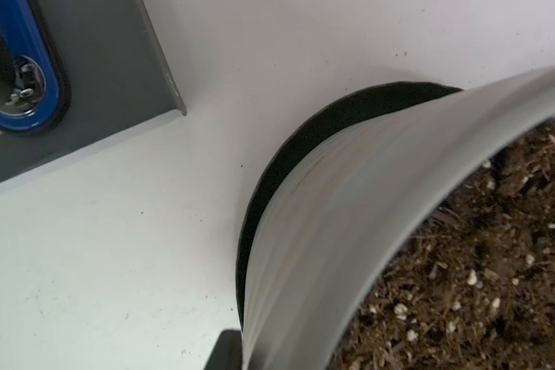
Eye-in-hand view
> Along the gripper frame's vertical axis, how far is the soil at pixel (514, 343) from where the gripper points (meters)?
down: 0.042
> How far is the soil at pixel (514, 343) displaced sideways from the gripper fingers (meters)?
right: 0.100
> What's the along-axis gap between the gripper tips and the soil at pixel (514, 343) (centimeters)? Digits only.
3.0
